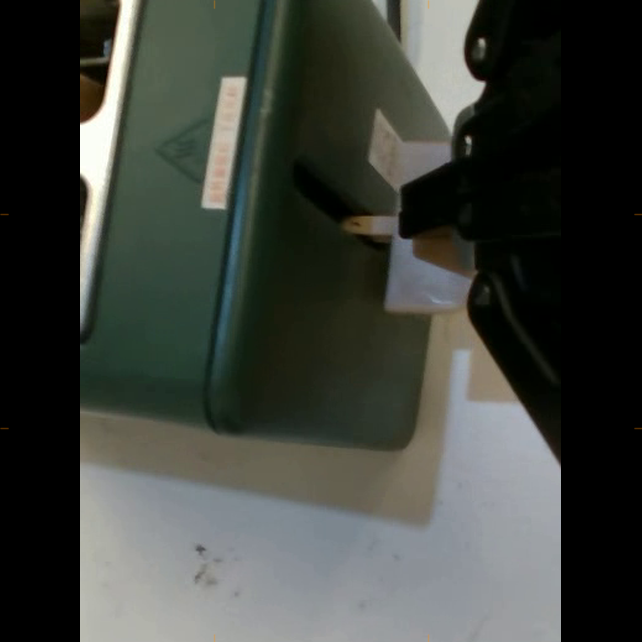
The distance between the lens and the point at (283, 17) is 0.171 metres.
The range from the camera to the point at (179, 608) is 0.334 metres.
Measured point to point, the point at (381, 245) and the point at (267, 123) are 0.077 metres apart.
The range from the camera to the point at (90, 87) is 0.216 metres.
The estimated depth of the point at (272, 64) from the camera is 0.169 metres.
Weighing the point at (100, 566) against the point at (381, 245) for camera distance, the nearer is the point at (381, 245).
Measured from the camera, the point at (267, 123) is 0.167 metres away.
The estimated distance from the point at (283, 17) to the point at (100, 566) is 0.276 metres.
